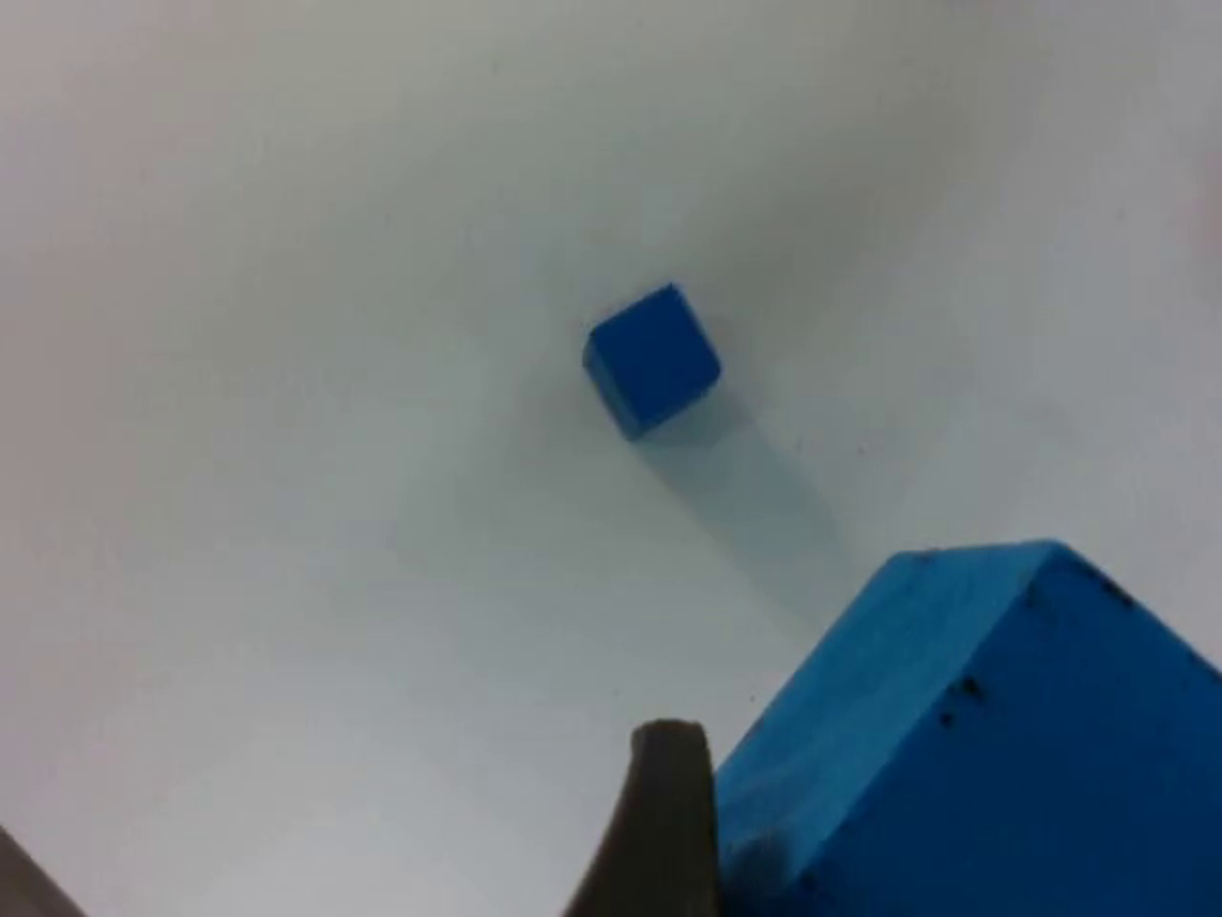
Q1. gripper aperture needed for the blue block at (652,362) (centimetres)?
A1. 3.4 centimetres.

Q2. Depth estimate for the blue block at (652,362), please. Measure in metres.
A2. 0.327 metres.

